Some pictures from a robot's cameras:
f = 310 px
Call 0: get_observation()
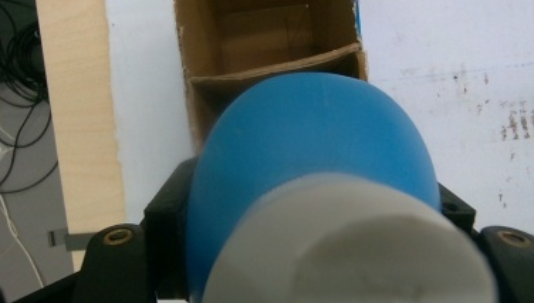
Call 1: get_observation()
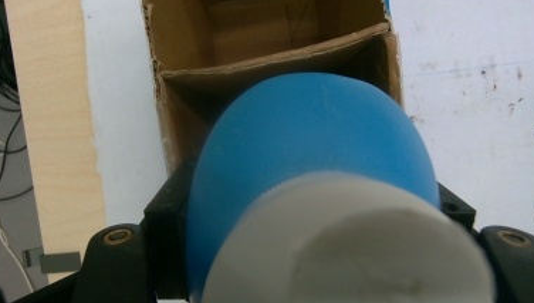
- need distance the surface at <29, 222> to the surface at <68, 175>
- about 92 cm
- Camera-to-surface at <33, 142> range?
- about 32 cm
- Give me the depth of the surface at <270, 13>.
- about 28 cm
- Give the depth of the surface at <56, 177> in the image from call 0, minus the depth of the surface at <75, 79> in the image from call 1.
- 72 cm
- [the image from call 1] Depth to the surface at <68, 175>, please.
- about 32 cm
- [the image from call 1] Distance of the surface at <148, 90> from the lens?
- about 30 cm
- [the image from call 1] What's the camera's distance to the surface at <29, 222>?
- about 101 cm
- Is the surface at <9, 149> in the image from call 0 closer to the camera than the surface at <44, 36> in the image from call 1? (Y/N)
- N
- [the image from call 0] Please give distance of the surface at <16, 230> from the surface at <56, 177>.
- about 25 cm
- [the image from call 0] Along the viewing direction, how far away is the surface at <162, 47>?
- about 34 cm
